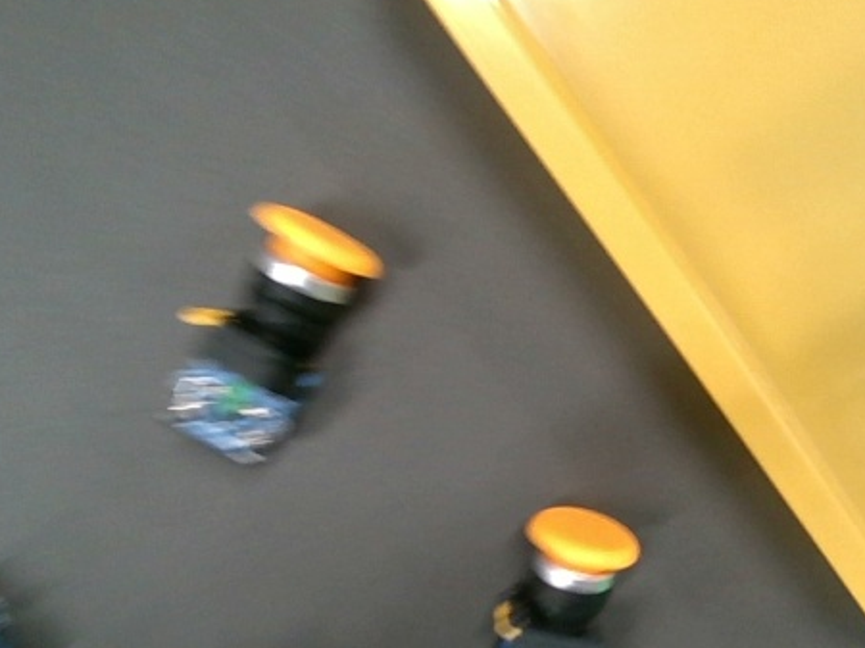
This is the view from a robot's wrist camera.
Q: Longest side of the yellow-capped button near <579, 539> — how long in inches? Use a full sentence.
A: The physical length of the yellow-capped button near <579, 539> comes to roughly 1.6 inches.
Q: What's the distance from my viewpoint to the yellow-capped button near <579, 539> in inches? Use a full sentence.
A: The distance between the lens and the yellow-capped button near <579, 539> is 10.2 inches.
Q: The yellow tray near <831, 168> and the yellow-capped button near <579, 539>: distance in inches? Use a full sentence.
A: The straight-line distance between the yellow tray near <831, 168> and the yellow-capped button near <579, 539> is 6.0 inches.
Q: How far into the scene is the yellow tray near <831, 168>, counting from the camera in inches? Use a full sentence.
A: In this image, the depth of the yellow tray near <831, 168> is roughly 9.9 inches.
